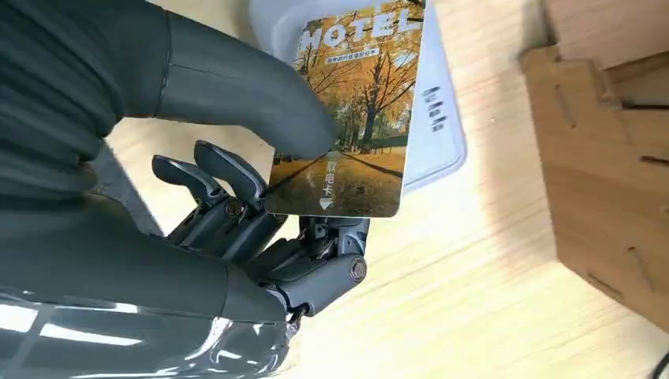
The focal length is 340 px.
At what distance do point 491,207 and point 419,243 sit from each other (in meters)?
0.058

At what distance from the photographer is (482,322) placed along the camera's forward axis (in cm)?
27.4

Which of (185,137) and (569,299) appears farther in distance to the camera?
(569,299)

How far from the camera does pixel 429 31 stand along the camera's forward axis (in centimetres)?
17.0

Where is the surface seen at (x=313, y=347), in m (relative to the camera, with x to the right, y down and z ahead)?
(-0.016, 0.115, 0.251)

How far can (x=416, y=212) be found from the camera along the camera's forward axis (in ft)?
0.755

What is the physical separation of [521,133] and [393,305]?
0.150 meters

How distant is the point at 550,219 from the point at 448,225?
0.271ft

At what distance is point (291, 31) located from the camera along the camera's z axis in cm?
17.2

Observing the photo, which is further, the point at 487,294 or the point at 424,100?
the point at 487,294

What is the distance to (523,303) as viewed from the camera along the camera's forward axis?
0.905ft

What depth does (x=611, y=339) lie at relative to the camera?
31.0 centimetres

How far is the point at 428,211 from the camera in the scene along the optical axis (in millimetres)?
231

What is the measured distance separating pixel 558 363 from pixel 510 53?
0.279m

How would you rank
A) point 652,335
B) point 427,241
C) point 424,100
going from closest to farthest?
point 424,100 < point 427,241 < point 652,335

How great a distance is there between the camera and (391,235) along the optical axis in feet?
0.762

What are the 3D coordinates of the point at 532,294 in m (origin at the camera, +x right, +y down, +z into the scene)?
(0.160, 0.083, 0.274)

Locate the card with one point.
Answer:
(355, 118)
